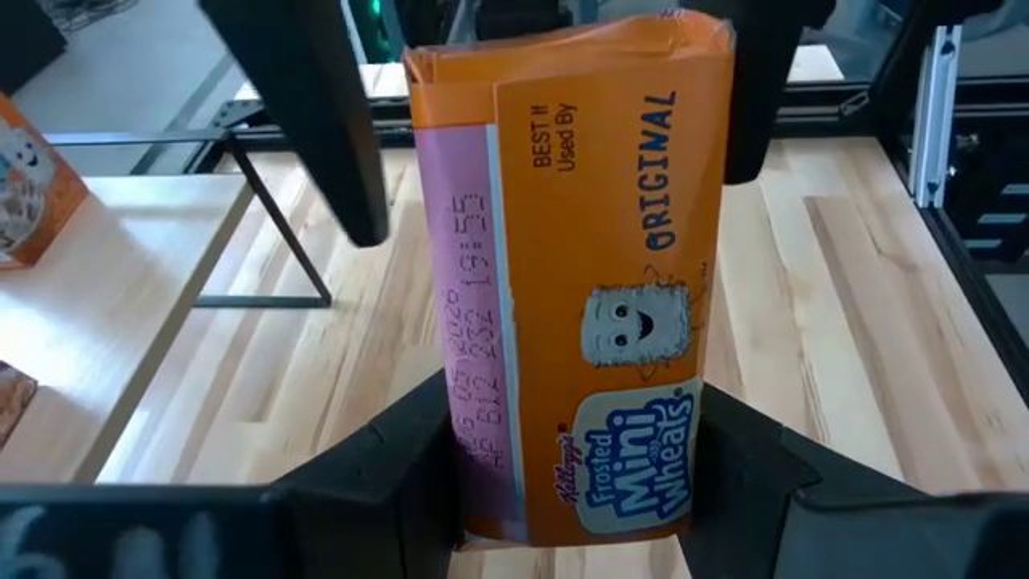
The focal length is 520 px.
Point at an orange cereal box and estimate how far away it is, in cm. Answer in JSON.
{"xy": [569, 118], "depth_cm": 5.8}
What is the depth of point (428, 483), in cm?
6.9
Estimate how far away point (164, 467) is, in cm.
38.2
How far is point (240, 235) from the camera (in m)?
0.530
